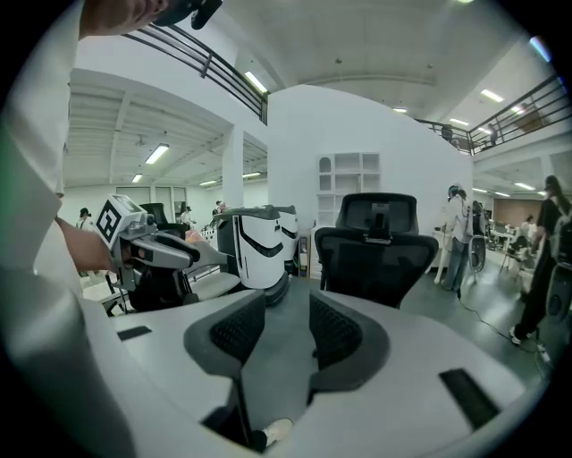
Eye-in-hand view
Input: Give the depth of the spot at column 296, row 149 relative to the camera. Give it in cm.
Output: 233.7 cm.
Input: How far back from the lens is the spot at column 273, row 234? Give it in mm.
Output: 1424 mm.
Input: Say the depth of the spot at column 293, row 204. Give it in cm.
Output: 252.3 cm.
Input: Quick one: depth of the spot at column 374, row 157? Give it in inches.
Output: 69.0 in.
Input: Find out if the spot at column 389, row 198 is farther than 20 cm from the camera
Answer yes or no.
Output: Yes.
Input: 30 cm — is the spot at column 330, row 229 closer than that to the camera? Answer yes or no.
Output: No.
